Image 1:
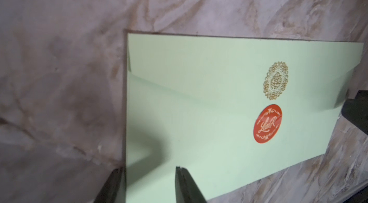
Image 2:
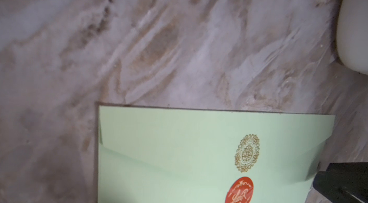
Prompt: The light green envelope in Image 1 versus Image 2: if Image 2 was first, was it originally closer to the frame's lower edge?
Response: yes

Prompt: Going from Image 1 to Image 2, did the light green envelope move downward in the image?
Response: yes

